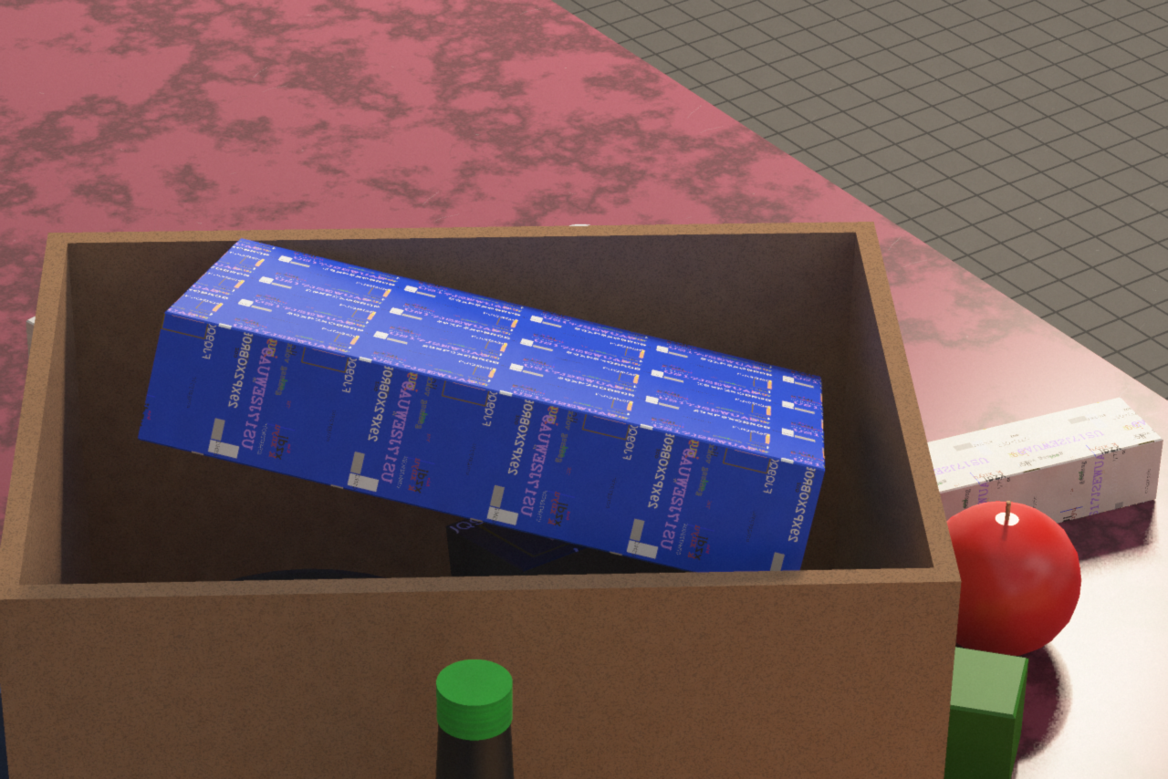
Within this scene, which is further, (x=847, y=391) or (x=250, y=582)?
(x=847, y=391)

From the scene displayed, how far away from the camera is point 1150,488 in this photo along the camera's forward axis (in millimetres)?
1900

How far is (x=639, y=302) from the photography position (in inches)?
67.79

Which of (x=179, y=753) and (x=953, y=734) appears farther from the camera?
(x=953, y=734)

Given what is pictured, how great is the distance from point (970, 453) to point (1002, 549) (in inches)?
5.26

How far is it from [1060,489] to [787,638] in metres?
0.436

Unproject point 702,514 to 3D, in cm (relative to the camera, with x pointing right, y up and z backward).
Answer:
(5.0, -5.3, -149.3)

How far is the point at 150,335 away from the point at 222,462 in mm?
82

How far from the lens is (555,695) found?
1485 millimetres

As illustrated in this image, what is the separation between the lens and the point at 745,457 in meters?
1.487

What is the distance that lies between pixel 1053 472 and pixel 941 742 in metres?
0.384

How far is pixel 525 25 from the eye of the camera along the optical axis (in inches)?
93.52

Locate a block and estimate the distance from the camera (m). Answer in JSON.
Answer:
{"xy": [985, 714], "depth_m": 1.669}

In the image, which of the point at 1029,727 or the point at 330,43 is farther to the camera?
the point at 330,43

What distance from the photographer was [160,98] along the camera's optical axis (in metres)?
2.279

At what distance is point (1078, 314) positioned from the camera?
128.36 inches

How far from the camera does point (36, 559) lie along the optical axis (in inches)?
60.02

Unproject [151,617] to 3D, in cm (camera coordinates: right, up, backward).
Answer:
(-17.9, -9.4, -145.2)
